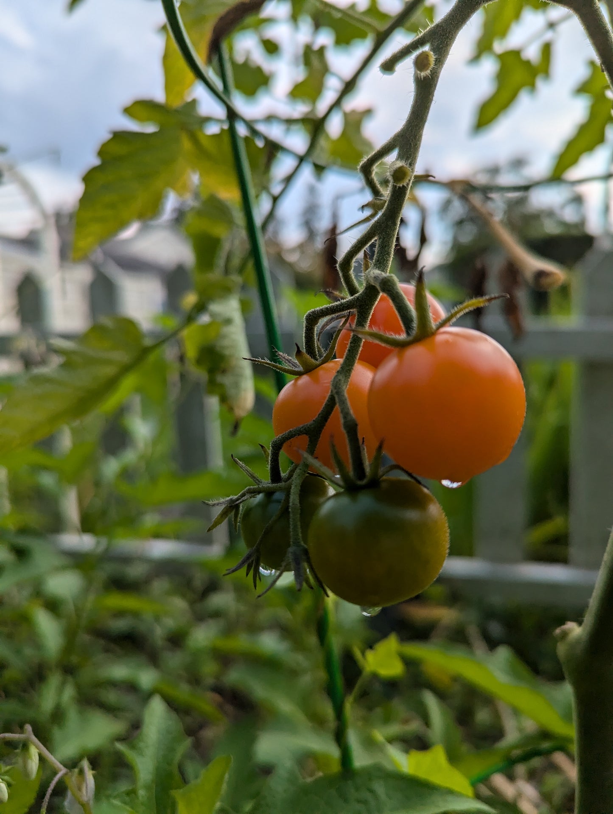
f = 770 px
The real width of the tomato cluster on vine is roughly 106 mm.
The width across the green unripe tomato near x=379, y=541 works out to 46 mm.
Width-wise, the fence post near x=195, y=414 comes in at 84 mm.
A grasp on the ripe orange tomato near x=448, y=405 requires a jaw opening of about 51 mm.
